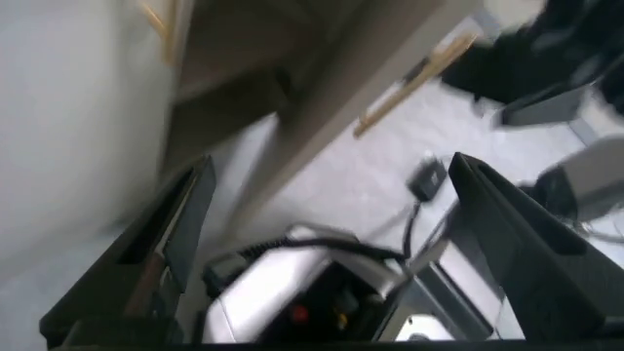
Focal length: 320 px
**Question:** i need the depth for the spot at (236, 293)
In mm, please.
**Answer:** The depth is 514 mm.

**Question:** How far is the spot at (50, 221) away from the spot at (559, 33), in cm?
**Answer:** approx 63.8 cm

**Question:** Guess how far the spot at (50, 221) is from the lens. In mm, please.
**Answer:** Its depth is about 445 mm.

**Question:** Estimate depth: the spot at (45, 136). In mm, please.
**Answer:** Around 287 mm.

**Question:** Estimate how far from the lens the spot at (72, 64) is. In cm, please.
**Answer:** 23.9 cm.

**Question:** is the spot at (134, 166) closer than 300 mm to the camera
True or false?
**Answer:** false

